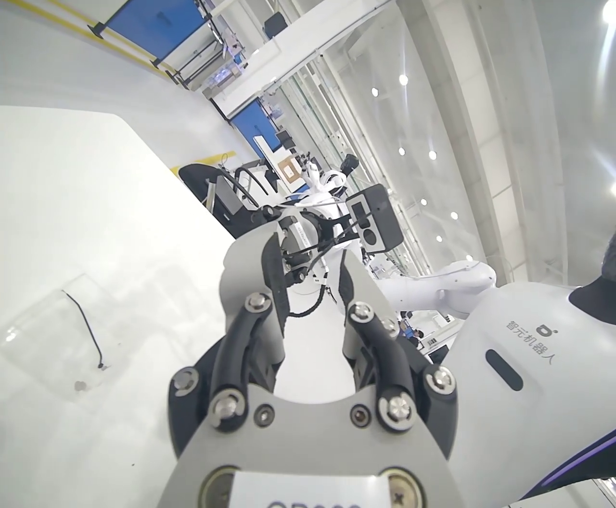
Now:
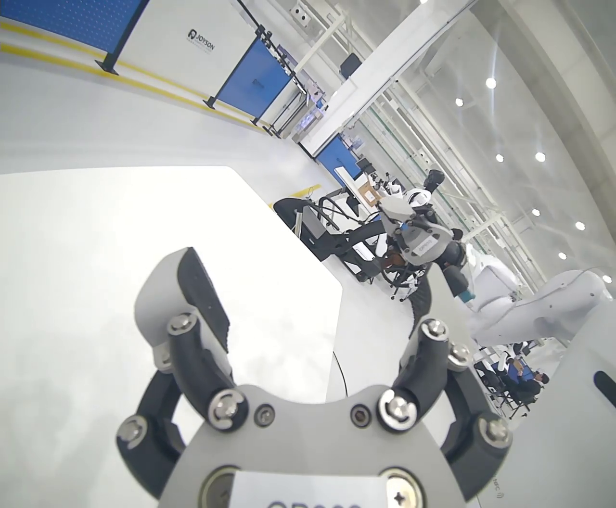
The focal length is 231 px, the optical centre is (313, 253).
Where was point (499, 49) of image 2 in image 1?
[414, 48]
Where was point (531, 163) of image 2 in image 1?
[424, 159]
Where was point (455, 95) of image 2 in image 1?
[372, 85]
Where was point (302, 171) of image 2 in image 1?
[214, 134]
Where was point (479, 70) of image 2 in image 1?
[394, 64]
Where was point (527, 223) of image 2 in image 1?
[416, 210]
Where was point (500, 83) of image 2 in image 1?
[410, 82]
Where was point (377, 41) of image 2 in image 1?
[305, 7]
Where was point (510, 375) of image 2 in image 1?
hidden
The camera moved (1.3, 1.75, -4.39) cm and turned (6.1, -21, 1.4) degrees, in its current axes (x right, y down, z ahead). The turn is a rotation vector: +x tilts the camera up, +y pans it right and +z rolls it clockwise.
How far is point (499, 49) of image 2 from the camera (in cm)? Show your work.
Same point in image 1: (414, 48)
Lens distortion: too large to triangulate
Depth by eye ≈ 411.8 cm
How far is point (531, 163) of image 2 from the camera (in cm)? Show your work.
Same point in image 1: (424, 159)
Lens distortion: too large to triangulate
Depth by eye ≈ 496.9 cm
